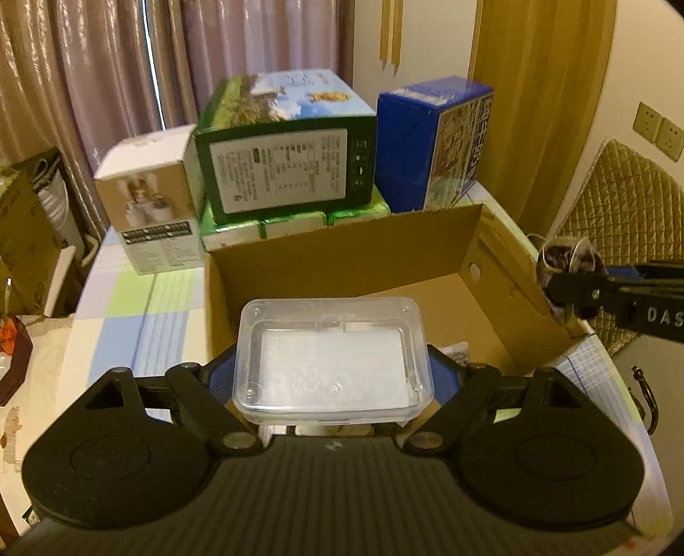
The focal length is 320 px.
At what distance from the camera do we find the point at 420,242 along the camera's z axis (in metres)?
0.380

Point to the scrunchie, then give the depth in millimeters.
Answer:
(564, 261), 172 millimeters

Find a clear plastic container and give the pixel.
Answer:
(331,355)

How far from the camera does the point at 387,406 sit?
11.3cm

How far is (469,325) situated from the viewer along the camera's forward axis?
396mm

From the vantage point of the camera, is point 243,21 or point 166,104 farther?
point 166,104

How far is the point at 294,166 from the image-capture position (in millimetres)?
345

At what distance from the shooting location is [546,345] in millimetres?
291

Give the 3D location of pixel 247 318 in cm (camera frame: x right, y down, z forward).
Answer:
(-3.8, 2.1, 13.5)

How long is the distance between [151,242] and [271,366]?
0.378 meters

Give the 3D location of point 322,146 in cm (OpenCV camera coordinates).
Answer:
(-1.3, -13.8, 33.3)

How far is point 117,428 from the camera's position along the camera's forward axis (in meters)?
0.054

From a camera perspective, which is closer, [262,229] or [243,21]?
[262,229]

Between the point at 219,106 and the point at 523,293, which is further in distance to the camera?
the point at 219,106

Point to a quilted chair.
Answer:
(629,223)

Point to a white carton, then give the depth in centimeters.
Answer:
[150,201], 35.9 centimeters

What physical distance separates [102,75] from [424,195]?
53.71 inches

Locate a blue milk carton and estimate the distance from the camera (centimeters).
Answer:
(432, 141), 37.5 centimeters

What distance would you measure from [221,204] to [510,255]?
34.7 centimetres

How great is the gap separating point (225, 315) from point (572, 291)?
29.4cm

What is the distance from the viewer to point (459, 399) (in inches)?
3.01

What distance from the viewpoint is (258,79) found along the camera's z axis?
17.28 inches

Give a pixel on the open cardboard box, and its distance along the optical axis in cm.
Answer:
(355,252), 36.0 cm
